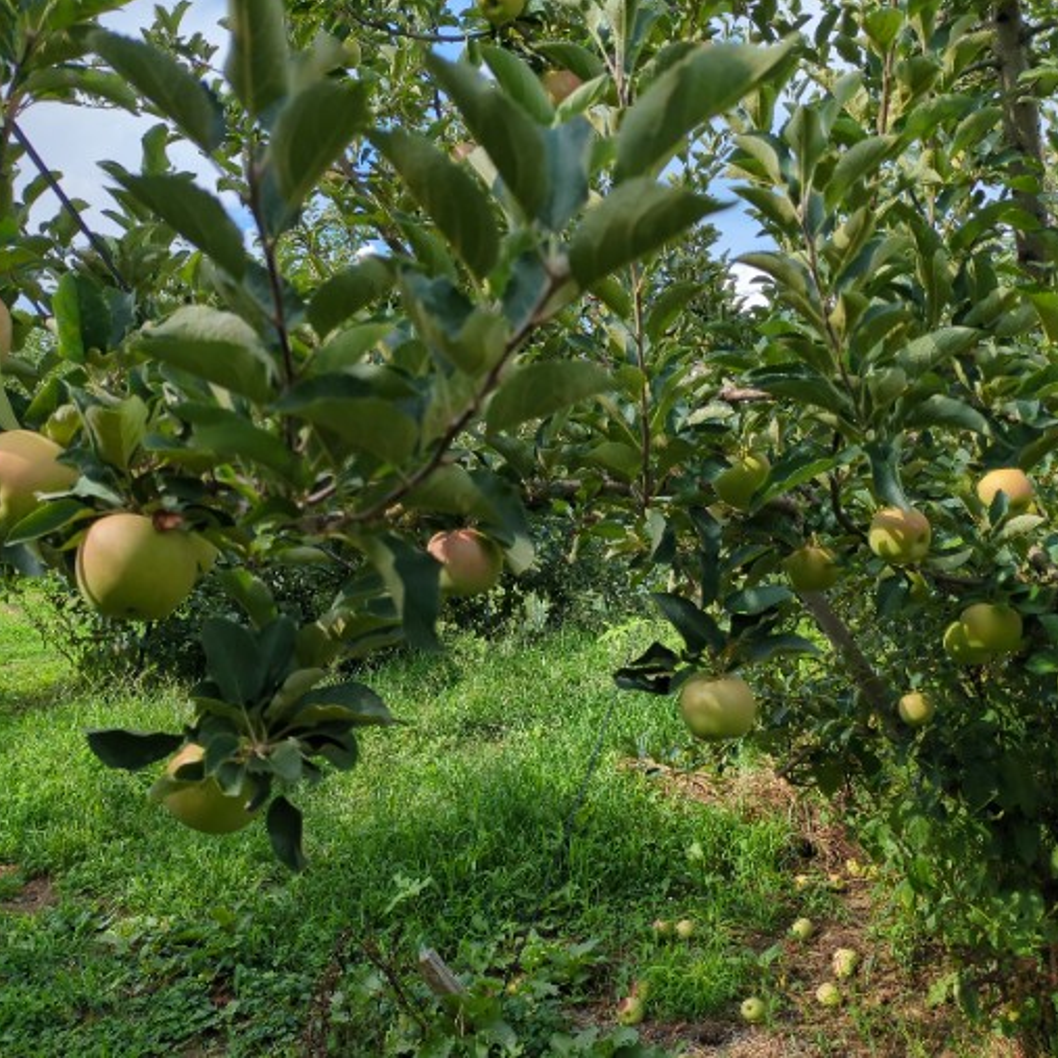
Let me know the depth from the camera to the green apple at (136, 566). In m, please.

~0.800 metres

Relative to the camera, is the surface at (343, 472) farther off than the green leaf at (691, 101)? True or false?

true

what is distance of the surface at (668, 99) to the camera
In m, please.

~0.573 metres

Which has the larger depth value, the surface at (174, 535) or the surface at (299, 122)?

the surface at (174, 535)

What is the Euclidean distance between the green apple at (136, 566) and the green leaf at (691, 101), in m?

~0.418 metres

